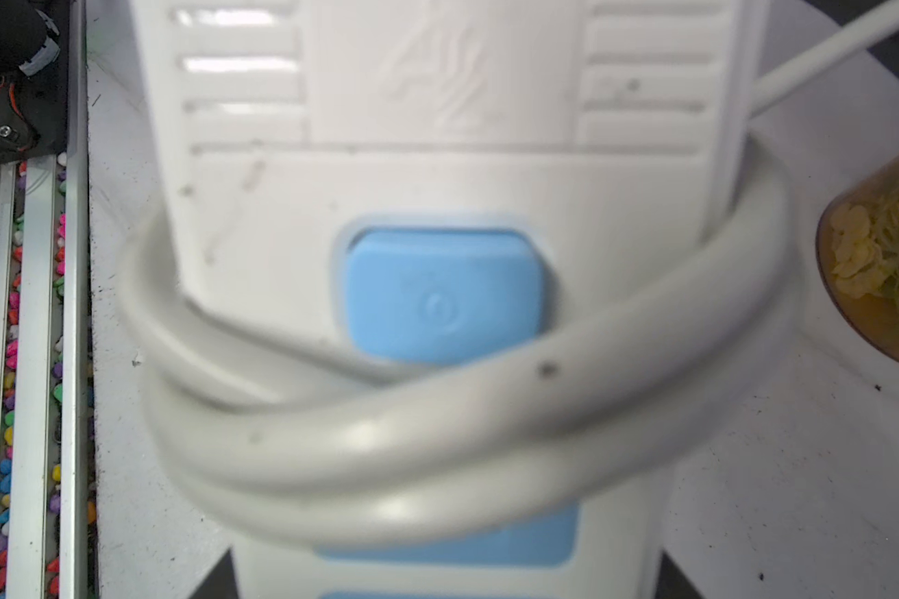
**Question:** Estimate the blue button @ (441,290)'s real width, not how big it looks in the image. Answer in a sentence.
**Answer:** The real-world width of the blue button @ (441,290) is close to 14 millimeters.

